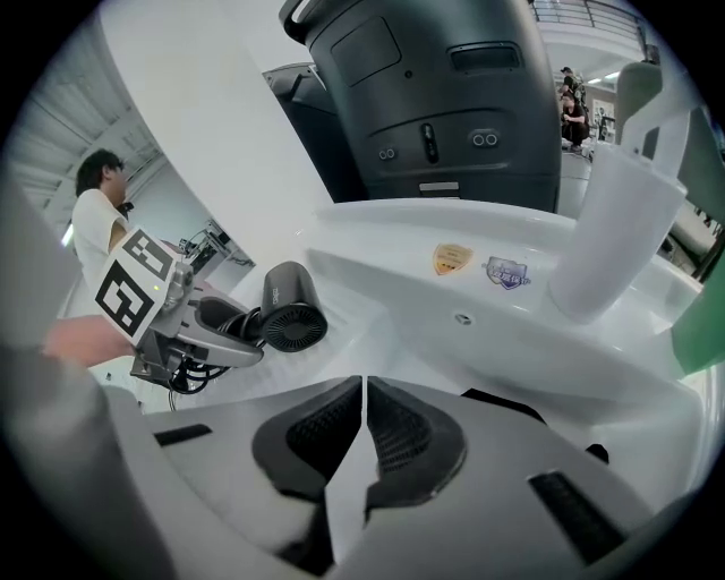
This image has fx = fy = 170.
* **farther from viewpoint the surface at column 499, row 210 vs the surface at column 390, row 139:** the surface at column 390, row 139
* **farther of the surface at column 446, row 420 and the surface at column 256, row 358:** the surface at column 256, row 358
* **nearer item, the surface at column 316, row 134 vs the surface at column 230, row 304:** the surface at column 230, row 304
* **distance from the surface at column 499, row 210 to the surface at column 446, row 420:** 190 mm
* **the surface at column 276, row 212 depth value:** 315 mm
